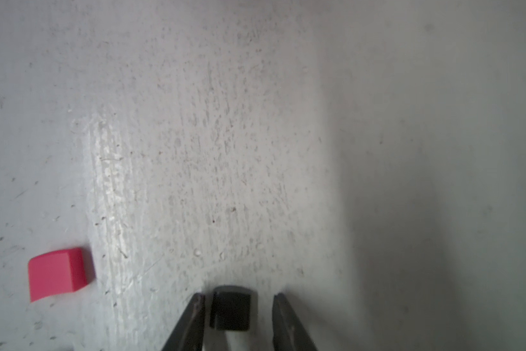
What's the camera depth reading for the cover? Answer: 9.3 cm.
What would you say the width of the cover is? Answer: 1.7 cm.
